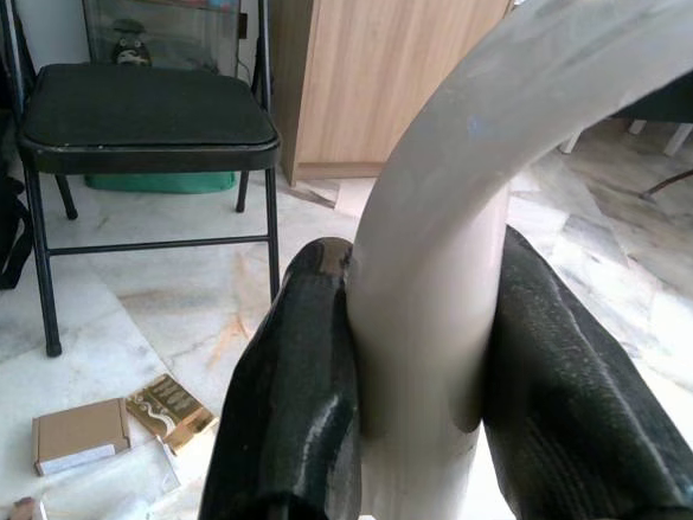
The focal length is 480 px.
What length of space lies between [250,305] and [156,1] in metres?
0.824

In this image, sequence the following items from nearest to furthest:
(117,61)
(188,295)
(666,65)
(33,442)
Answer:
(666,65) → (33,442) → (188,295) → (117,61)

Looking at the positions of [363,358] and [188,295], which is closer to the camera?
[363,358]

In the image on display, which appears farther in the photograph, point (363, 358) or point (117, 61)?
point (117, 61)

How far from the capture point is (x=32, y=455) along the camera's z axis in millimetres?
718

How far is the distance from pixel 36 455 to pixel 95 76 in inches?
24.85

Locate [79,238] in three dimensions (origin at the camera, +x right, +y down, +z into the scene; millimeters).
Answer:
(-595, -48, 1063)

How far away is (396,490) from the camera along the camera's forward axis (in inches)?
3.10

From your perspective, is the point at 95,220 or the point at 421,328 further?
the point at 95,220

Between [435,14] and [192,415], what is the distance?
111.4cm

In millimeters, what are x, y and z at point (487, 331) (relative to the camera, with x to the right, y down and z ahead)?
(19, 10, 64)

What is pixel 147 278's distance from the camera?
1016 millimetres

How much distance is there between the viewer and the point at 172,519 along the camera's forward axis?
0.682 metres

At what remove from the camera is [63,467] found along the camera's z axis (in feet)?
2.310

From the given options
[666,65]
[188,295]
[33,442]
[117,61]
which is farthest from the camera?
[117,61]

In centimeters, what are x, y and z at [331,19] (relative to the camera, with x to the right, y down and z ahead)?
(-3.5, -58.4, 113.9)

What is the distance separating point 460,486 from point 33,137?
2.489 ft

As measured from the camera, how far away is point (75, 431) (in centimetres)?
72.2

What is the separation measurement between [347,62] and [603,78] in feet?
4.121

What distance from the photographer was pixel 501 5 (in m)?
1.274

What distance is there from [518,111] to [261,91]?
0.961m

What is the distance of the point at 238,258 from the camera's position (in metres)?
1.119

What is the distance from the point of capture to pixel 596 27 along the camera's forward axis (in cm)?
6.0
